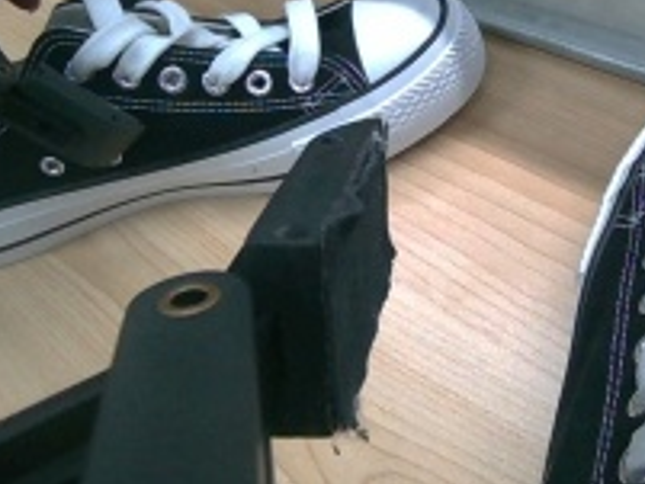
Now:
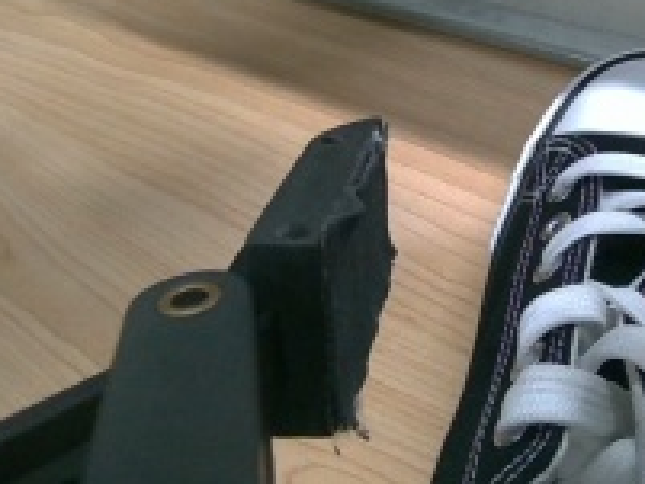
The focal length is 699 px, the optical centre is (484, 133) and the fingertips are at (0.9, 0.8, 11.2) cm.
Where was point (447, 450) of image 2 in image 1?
[553, 479]
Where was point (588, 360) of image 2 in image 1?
out of view
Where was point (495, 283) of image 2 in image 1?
[591, 308]
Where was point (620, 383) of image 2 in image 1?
out of view
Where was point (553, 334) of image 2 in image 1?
out of view
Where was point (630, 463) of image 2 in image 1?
out of view
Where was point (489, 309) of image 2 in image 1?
[586, 334]
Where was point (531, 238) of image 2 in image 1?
[631, 266]
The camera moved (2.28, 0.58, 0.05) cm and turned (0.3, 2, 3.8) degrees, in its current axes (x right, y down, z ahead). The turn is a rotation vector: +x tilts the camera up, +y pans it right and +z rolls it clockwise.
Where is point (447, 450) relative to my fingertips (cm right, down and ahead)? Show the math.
In image 1: (553, 479)
Lens distortion: small
Corrected for the turn = (553, 479) rotated by (-0.3, -2, -3.8) degrees = (551, 478)
Shift in x = 551 - 447 = 104 px
Pixels from centre = 551 - 484 = 67 px
Depth = (focal length * move right - pixels from centre * move ahead) / shift = (699 * 2.28 - 67 * 0.05) / 104 = (1593.72 - 3.35) / 104 = 1590.37 / 104 = 15.3 cm
Right of the camera = (x - centre x) * depth / focal length = (447 - 484) * 15.3 / 699 = -0.8 cm
Down from the camera = (y - centre y) * depth / focal length = (450 - 133) * 15.3 / 699 = 6.9 cm
Offset = (right, down, depth) - fingertips = (-0.8, 6.9, 15.3) - (0.9, 0.8, 11.2) = (-1.7, 6.1, 4.1) cm
If I closed now, would that point be between the fingertips? no
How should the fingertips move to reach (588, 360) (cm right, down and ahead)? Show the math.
In image 1: out of view, so can't triangulate
Depth by eye: about 12.9 cm
Right of the camera = (x - centre x) * depth / focal length = (588 - 484) * 12.9 / 699 = 1.9 cm
Down from the camera = (y - centre y) * depth / focal length = (360 - 133) * 12.9 / 699 = 4.2 cm
Offset = (right, down, depth) - fingertips = (1.9, 4.2, 12.9) - (0.9, 0.8, 11.2) = (1.0, 3.4, 1.7) cm
If I closed now, would that point be between the fingertips? no
